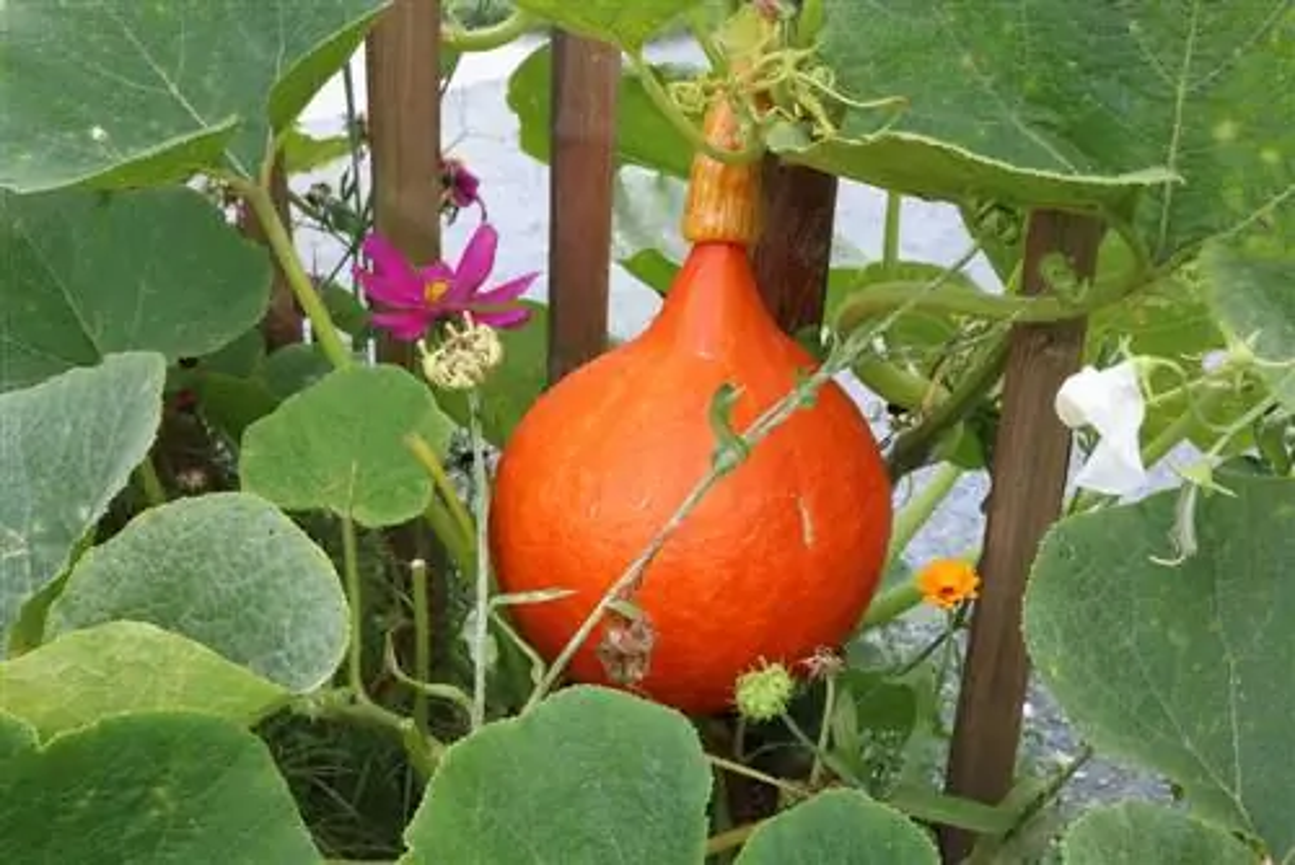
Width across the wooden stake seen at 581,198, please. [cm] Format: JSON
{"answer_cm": 2.9}

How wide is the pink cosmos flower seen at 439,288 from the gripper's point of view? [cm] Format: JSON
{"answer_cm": 7.7}

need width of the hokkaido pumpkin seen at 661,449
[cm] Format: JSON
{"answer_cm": 16.4}

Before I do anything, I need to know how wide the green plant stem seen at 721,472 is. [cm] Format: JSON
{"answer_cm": 0.6}

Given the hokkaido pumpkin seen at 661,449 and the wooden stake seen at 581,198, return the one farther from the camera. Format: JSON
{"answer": "wooden stake"}

